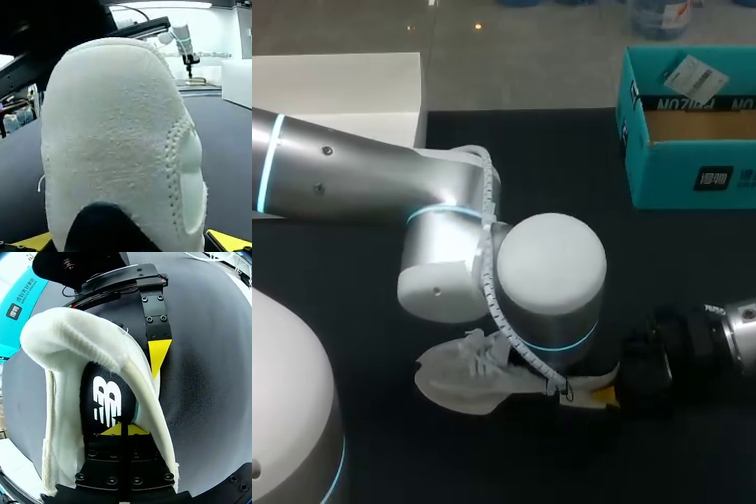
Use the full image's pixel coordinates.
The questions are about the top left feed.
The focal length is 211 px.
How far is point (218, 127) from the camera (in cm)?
38.0
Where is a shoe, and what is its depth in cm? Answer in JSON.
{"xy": [114, 141], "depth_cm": 7.0}
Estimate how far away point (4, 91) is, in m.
0.12
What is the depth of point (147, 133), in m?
0.07
